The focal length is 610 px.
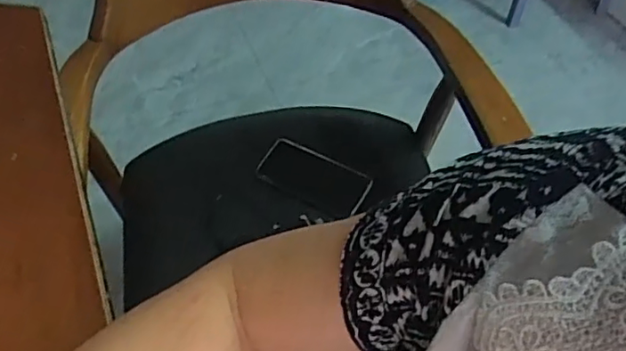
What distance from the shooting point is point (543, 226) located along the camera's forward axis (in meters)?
0.251

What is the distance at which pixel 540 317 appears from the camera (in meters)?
0.234

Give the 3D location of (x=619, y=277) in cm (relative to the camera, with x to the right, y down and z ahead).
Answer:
(11.3, 3.8, 22.4)

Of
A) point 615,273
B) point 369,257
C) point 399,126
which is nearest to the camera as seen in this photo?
point 615,273

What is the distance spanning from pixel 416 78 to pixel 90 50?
3.618 ft

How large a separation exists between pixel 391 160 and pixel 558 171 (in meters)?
0.723

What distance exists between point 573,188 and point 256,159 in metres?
0.733

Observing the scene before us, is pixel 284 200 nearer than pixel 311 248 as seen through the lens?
No

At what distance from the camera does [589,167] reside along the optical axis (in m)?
0.248

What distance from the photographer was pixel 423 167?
0.981m

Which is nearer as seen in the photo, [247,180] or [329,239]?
[329,239]

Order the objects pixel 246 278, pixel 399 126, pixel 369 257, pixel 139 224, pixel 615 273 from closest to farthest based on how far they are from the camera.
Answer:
pixel 615 273, pixel 369 257, pixel 246 278, pixel 139 224, pixel 399 126

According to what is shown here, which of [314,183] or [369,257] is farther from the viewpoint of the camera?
[314,183]

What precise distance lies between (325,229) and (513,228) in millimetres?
143

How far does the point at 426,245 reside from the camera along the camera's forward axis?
287 millimetres

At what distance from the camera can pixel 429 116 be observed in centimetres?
97.4

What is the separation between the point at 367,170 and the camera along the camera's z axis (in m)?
0.966

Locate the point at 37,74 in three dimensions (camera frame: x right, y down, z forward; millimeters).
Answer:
(-248, -91, 546)

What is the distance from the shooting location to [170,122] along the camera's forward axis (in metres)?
1.743

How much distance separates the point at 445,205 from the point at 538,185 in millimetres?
47

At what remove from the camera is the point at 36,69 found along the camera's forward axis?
551 millimetres

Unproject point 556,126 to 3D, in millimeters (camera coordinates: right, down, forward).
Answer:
(792, -161, 1980)

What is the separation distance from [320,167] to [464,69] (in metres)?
0.281
